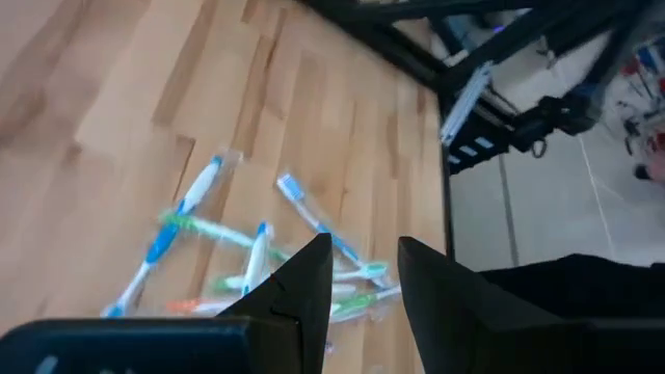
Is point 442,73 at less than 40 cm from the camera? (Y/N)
N.
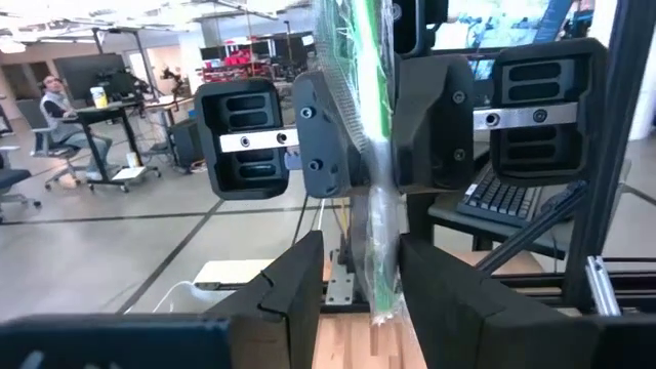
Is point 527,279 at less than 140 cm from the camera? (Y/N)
Y.
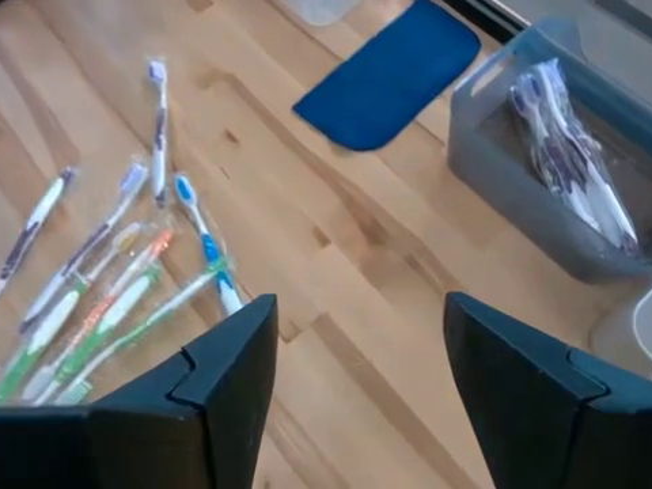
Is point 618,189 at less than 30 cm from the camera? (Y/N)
N.
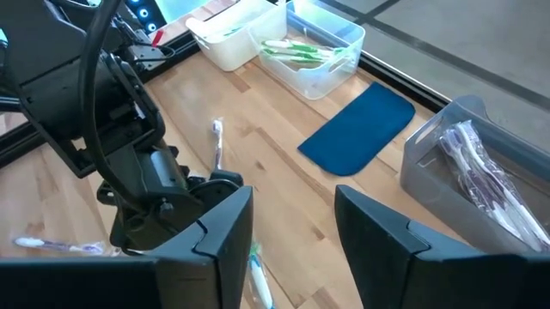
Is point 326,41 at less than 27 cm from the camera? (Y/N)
N.
